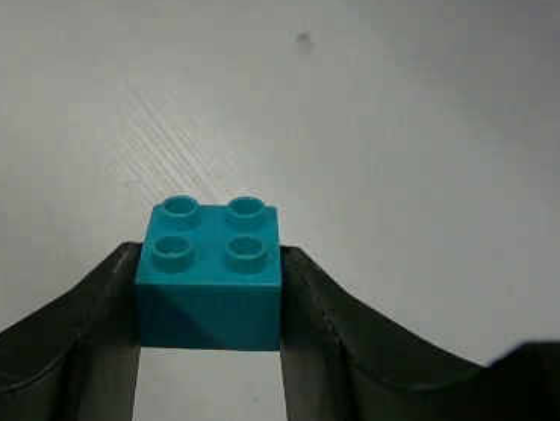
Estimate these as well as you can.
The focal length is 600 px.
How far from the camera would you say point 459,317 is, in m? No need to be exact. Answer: Point 459,317 is at a depth of 0.38 metres.
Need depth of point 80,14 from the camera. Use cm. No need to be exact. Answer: Point 80,14 lies at roughly 43 centimetres from the camera.
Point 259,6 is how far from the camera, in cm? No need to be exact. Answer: Point 259,6 lies at roughly 46 centimetres from the camera.
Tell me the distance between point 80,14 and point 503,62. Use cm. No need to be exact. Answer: Point 503,62 lies at a distance from point 80,14 of about 33 centimetres.
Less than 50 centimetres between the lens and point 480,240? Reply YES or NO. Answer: YES
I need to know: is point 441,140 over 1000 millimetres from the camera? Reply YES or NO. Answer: NO
